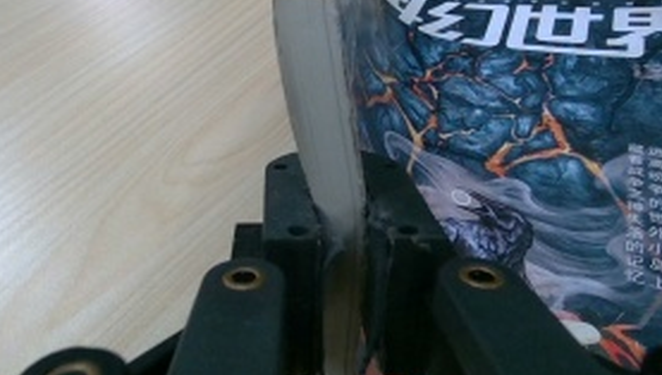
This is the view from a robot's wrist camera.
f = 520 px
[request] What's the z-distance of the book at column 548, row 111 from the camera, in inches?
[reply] 9.0 inches
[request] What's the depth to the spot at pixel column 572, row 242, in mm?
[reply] 185 millimetres
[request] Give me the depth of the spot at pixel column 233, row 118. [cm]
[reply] 25.7 centimetres
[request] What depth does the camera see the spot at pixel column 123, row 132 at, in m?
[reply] 0.256 metres
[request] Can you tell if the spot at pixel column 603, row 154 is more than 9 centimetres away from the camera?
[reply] yes
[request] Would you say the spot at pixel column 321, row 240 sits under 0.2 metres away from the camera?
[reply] yes
